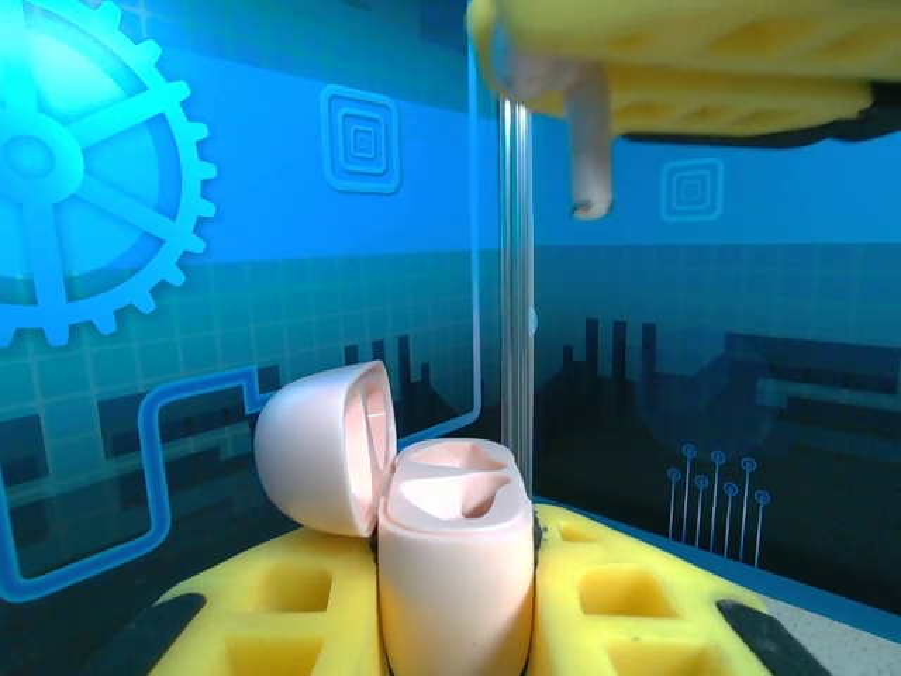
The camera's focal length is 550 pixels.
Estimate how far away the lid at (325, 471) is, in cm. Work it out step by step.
Actual size ≈ 2.2 cm
Edge pixels: (325, 372), (325, 531)
Apparent size = 531 - 372 = 159 px
Depth = focal length * actual size / apparent size = 550 * 2.2 / 159 = 7.6 cm
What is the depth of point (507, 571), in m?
0.069
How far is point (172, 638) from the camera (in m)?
0.056
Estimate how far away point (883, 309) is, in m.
0.577
